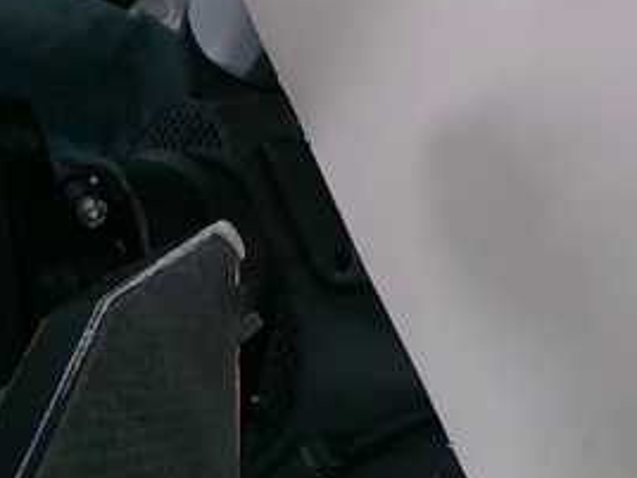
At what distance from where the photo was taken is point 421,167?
0.525 ft

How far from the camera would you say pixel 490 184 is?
148 mm

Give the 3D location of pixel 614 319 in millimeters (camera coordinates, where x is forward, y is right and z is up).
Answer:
(127, 41, -11)

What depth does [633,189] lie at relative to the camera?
0.12 meters

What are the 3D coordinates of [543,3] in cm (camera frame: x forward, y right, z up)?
(13.9, 3.5, 3.6)

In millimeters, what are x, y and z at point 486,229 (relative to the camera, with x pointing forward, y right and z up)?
(148, 27, 2)

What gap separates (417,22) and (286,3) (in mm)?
41

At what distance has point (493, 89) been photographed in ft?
0.48

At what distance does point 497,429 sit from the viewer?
0.480 ft

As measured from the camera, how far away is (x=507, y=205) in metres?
0.14

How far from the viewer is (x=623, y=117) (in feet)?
0.41

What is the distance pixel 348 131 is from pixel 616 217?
64mm

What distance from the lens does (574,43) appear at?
0.439ft

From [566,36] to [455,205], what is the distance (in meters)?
0.03

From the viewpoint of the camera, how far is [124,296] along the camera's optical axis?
9.0 cm
